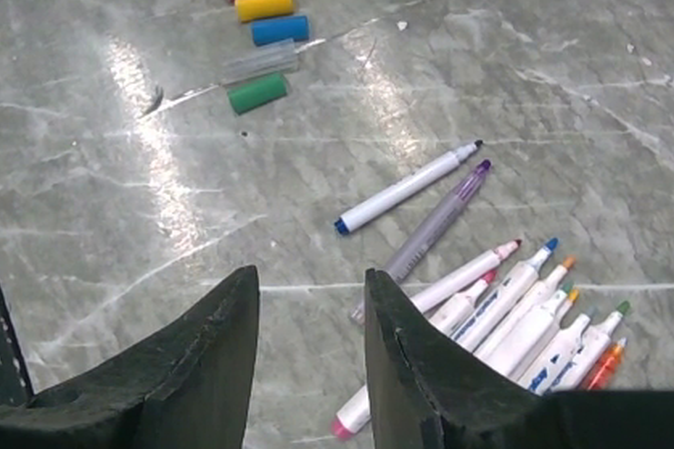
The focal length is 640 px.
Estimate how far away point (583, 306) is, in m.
0.316
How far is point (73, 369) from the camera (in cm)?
33.1
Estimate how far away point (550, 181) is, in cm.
32.6
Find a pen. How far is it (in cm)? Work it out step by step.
Location: (449, 161)
Edge pixels: (336, 229), (481, 142)
Size in the image = sqrt((481 - 336)^2 + (229 - 142)^2) = 169 px
Physical size: about 8.8 cm
Distance from the camera = focal length * physical size / size in the image = 640 * 8.8 / 169 = 33.3 cm
